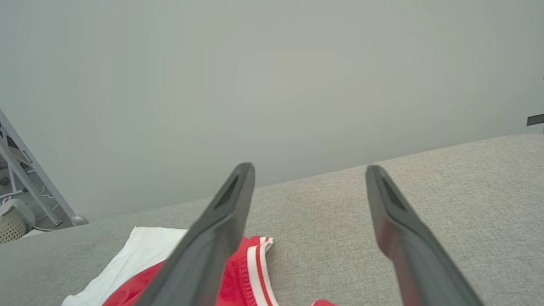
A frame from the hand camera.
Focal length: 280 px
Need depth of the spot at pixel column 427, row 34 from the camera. The spot at pixel column 427, row 34 sits 450 mm from the camera.
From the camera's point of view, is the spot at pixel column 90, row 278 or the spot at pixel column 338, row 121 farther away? Of the spot at pixel column 338, row 121 and the spot at pixel column 90, row 278, the one sitting further away is the spot at pixel column 338, row 121.
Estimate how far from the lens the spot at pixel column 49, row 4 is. Relative to the camera, the spot at pixel column 49, row 4 sits at a depth of 523 mm.
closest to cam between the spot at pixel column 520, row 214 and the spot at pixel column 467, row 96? For the spot at pixel column 520, row 214 versus the spot at pixel column 467, row 96, closer to the camera is the spot at pixel column 520, row 214.
